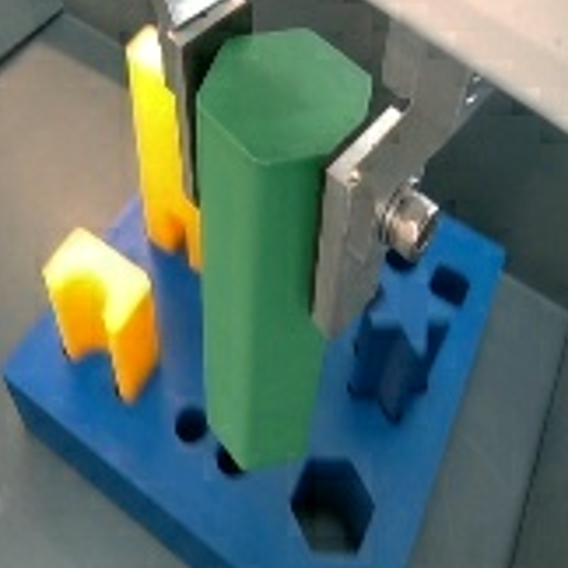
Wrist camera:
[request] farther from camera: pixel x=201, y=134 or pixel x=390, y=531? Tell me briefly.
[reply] It would be pixel x=390, y=531.
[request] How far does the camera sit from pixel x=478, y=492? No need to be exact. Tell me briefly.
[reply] About 343 mm.
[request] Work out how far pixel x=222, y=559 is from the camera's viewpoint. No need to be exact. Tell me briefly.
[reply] Close to 260 mm.
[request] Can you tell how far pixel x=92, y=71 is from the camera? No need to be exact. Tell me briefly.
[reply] Close to 508 mm.
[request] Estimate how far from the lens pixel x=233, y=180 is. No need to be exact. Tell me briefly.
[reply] The camera is 126 mm from pixel x=233, y=180.
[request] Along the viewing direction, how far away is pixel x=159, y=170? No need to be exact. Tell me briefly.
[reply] About 310 mm.
